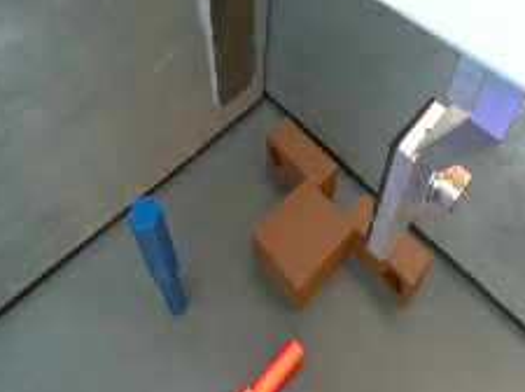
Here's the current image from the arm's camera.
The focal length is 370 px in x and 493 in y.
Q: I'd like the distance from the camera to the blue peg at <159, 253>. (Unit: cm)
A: 25.0 cm, roughly.
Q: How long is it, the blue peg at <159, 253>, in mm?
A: Best guess, 96 mm.
